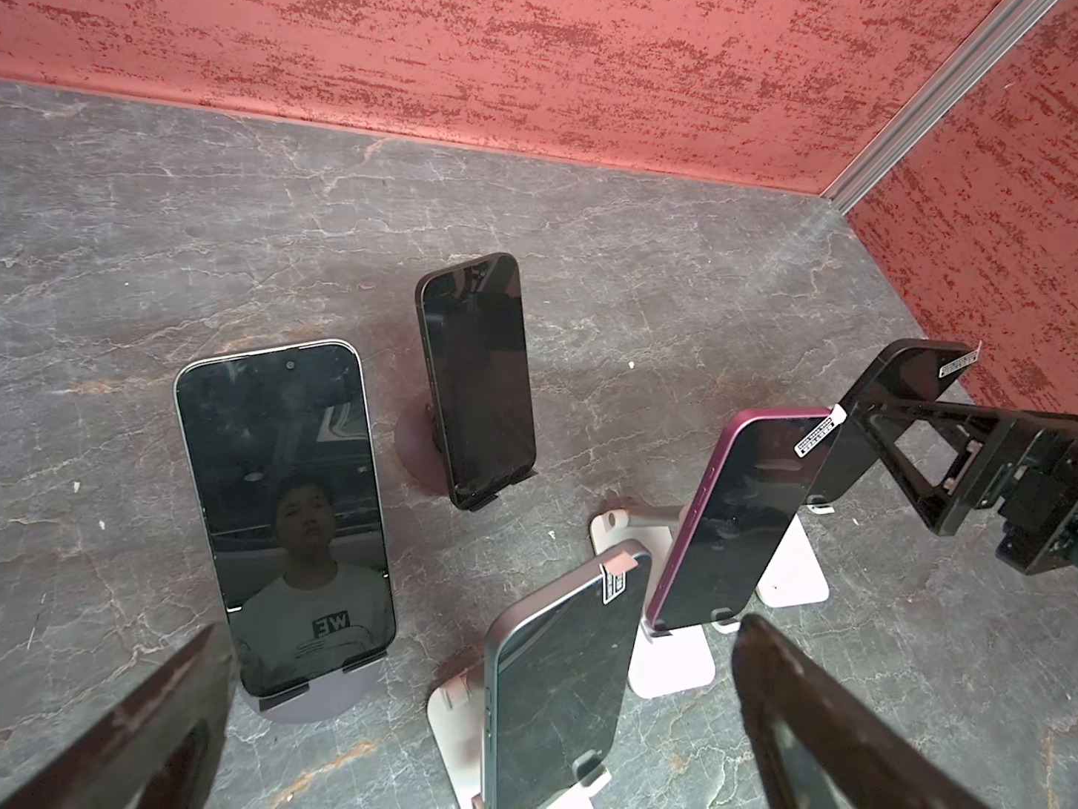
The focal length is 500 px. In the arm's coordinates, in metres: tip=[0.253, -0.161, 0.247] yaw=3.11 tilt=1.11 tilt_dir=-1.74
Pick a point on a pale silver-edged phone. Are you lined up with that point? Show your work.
Pale silver-edged phone: pixel (555, 689)
Going straight down, the gripper lands at: (369, 717)
Gap right in the image ≈ 0.059 m
Gap up in the image ≈ 0.003 m
Image right, in the arm's axes = (cos(yaw), sin(yaw)) = (cos(3.11), sin(3.11)) = (-1.000, 0.032)
Image up, in the arm's axes = (-sin(yaw), cos(yaw)) = (-0.032, -1.000)
Move = gap right × image right + gap up × image up = 0.059 × (-1.000, 0.032) + 0.003 × (-0.032, -1.000) = (-0.059, -0.001) m
Target = tip + move = (0.253, -0.161) + (-0.059, -0.001) = (0.194, -0.162) m
Distance to move = √((-0.059)² + (-0.001)²) = 0.059 m
Lined up (within 0.02 m)? 0.059 ≥ 0.02, so no
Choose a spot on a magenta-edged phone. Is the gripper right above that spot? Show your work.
Magenta-edged phone: pixel (733, 520)
Going straight down, the gripper lands at: (369, 717)
Gap right in the image ≈ 0.174 m
Gap up in the image ≈ 0.078 m
Image right, in the arm's axes = (cos(yaw), sin(yaw)) = (cos(3.11), sin(3.11)) = (-1.000, 0.032)
Image up, in the arm's axes = (-sin(yaw), cos(yaw)) = (-0.032, -1.000)
Move = gap right × image right + gap up × image up = 0.174 × (-1.000, 0.032) + 0.078 × (-0.032, -1.000) = (-0.176, -0.072) m
Target = tip + move = (0.253, -0.161) + (-0.176, -0.072) = (0.077, -0.233) m
Distance to move = √((-0.176)² + (-0.072)²) = 0.190 m
Lined up (within 0.02 m)? 0.190 ≥ 0.02, so no
